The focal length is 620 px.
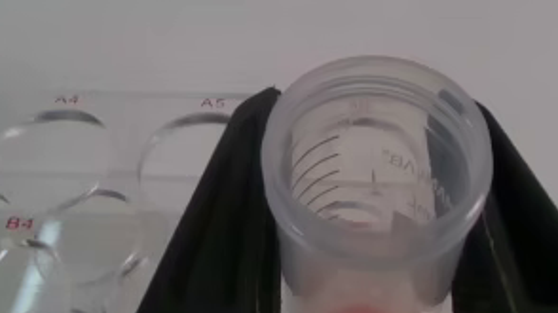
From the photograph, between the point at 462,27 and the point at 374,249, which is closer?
the point at 374,249

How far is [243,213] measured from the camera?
0.09 metres

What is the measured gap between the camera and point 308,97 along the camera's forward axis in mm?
97

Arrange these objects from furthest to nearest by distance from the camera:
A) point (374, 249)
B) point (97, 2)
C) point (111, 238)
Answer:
point (97, 2) > point (111, 238) > point (374, 249)

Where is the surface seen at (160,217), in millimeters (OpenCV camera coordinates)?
(-39, 20, 205)

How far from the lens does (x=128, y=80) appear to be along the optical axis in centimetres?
25.2

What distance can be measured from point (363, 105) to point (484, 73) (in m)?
0.16

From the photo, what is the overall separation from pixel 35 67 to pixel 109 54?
3.1 cm

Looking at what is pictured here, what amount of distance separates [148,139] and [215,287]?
15.7 cm

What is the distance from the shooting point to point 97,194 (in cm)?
21.3

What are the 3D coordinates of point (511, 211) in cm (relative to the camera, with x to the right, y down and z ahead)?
(3.5, 0.8, 9.0)

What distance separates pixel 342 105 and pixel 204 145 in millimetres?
133

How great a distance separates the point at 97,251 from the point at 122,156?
41 millimetres

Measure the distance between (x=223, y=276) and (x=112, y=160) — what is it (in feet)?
0.50

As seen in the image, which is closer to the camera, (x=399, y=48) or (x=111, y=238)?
(x=111, y=238)

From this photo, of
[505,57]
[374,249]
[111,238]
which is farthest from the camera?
[505,57]

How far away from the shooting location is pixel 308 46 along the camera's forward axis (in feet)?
0.84

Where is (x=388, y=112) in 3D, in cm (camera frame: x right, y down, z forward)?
(1.8, -0.7, 10.1)

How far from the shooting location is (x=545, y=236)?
8.5 centimetres

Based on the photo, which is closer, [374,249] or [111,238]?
[374,249]

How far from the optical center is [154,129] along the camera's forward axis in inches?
9.18

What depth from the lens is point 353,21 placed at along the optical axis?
0.27 meters

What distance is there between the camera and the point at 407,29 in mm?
264
